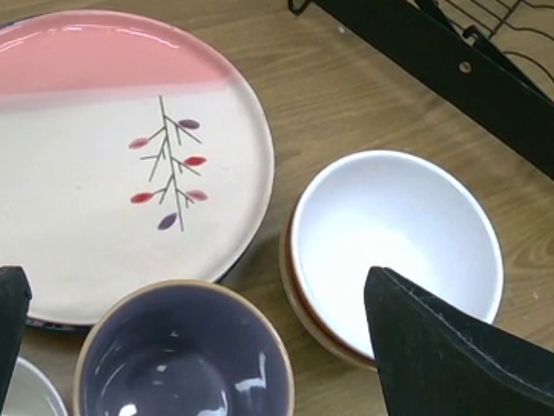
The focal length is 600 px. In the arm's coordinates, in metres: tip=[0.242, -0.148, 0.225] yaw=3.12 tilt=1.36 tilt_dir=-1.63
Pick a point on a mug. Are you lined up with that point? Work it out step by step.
Mug: at (183, 392)
Spot straight below the gripper: (148, 412)
Offset right in the picture ≈ 0.018 m
Offset up in the picture ≈ 0.011 m
Picture right, in the arm's axes = (cos(yaw), sin(yaw)) = (cos(3.12), sin(3.12)) = (-1.000, 0.022)
Picture up, in the arm's axes = (-sin(yaw), cos(yaw)) = (-0.022, -1.000)
Move = offset right × picture right + offset up × picture up = 0.018 × (-1.000, 0.022) + 0.011 × (-0.022, -1.000) = (-0.018, -0.011) m
New position = tip + move = (0.242, -0.148) + (-0.018, -0.011) = (0.224, -0.159) m
Distance to move = √((-0.018)² + (-0.011)²) = 0.021 m
Lined up (within 0.02 m)? 0.021 ≥ 0.02, so no
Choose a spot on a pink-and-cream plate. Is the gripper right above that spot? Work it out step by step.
Pink-and-cream plate: at (88, 149)
Spot straight below the gripper: (148, 412)
Offset right in the picture ≈ -0.045 m
Offset up in the picture ≈ 0.140 m
Picture right, in the arm's axes = (cos(yaw), sin(yaw)) = (cos(3.12), sin(3.12)) = (-1.000, 0.022)
Picture up, in the arm's axes = (-sin(yaw), cos(yaw)) = (-0.022, -1.000)
Move = offset right × picture right + offset up × picture up = -0.045 × (-1.000, 0.022) + 0.140 × (-0.022, -1.000) = (0.042, -0.141) m
New position = tip + move = (0.242, -0.148) + (0.042, -0.141) = (0.284, -0.289) m
Distance to move = √(0.042² + (-0.141)²) = 0.147 m
Lined up (within 0.02 m)? 0.147 ≥ 0.02, so no
